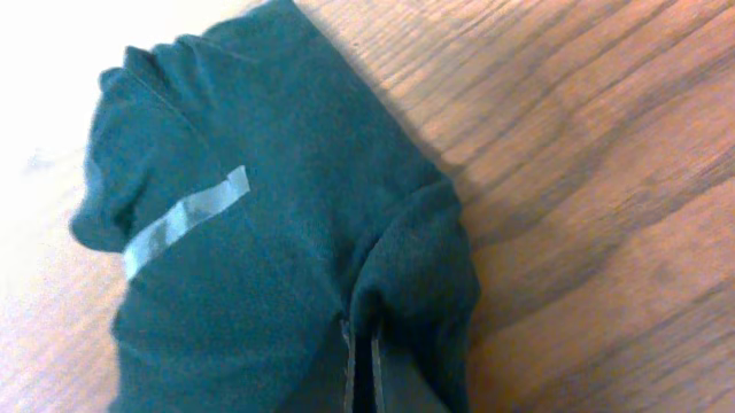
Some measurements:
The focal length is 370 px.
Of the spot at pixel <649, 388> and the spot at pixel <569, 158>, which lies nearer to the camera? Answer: It looks like the spot at pixel <649, 388> is nearer.
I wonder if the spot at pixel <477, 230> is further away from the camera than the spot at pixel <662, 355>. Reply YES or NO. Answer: YES
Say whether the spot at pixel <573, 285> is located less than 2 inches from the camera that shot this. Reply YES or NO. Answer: NO
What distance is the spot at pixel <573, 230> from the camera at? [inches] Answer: It's about 4.3 inches away.
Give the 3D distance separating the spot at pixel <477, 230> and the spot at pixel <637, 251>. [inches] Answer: The distance is about 1.7 inches.
